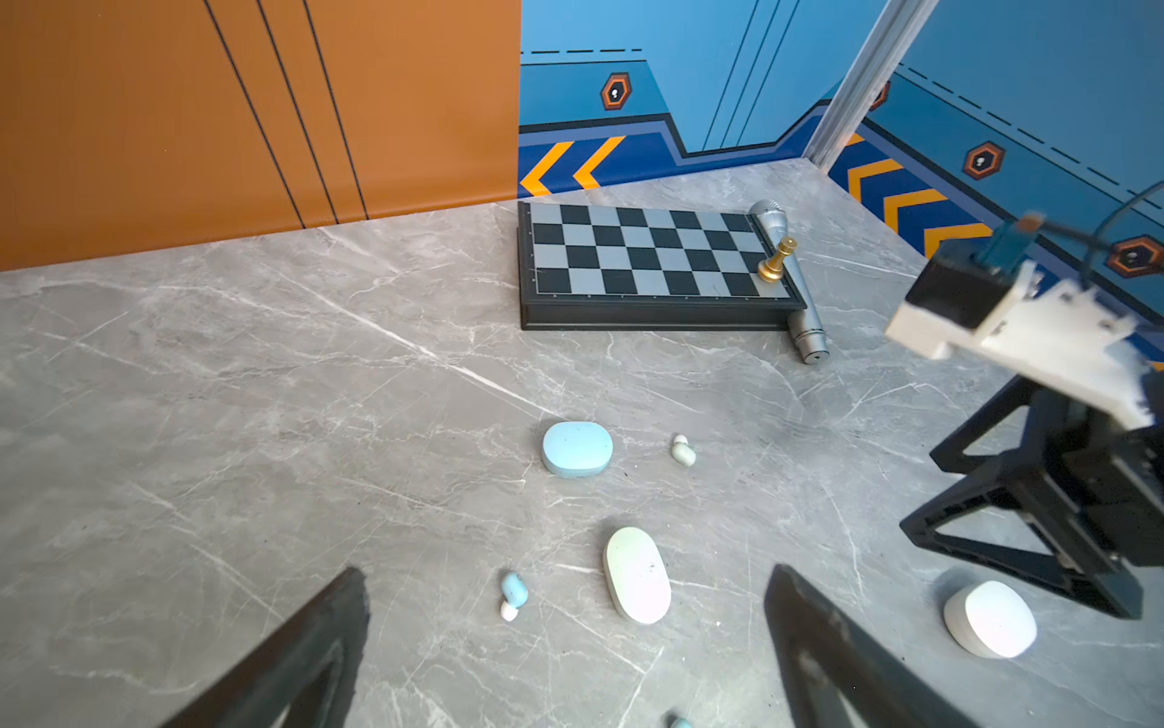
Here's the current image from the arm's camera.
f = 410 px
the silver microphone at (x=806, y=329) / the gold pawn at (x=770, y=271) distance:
73 millimeters
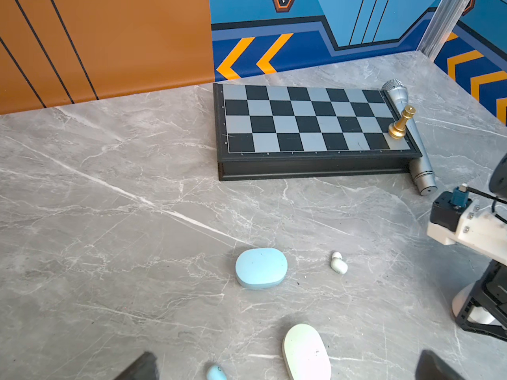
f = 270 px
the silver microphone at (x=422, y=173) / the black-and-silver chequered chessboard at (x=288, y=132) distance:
219 millimeters
